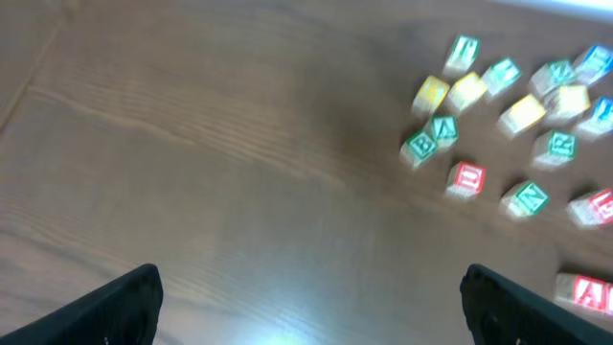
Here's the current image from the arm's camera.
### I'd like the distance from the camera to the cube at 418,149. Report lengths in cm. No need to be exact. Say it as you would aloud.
Thirty-seven centimetres.

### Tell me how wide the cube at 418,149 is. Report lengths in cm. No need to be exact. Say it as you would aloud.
Four centimetres.

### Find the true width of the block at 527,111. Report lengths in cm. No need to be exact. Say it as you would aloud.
Three centimetres.

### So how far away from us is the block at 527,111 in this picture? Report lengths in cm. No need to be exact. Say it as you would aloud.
Thirty-seven centimetres.

